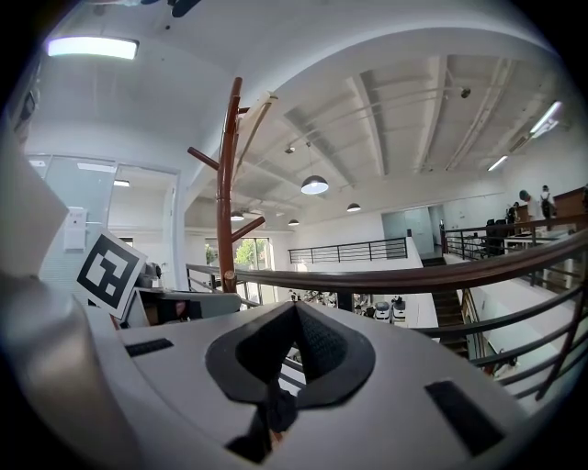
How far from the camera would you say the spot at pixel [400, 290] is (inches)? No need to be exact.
16 in

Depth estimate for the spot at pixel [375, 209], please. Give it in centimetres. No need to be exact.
507 cm

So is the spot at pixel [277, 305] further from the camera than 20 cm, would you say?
Nope

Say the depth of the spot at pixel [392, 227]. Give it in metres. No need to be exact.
4.85 m

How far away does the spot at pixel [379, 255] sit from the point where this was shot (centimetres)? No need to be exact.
502 cm

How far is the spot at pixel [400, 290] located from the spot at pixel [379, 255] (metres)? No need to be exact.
5.52 m

